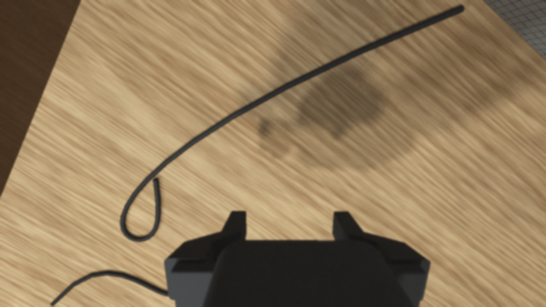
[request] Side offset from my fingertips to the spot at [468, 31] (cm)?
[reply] right 15.2 cm
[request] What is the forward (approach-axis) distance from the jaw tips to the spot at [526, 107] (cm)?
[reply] 8.2 cm
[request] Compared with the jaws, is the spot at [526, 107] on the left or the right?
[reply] right
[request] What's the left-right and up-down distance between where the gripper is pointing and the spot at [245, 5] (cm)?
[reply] left 3.5 cm / up 15.2 cm
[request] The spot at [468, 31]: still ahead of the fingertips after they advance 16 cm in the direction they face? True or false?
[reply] false
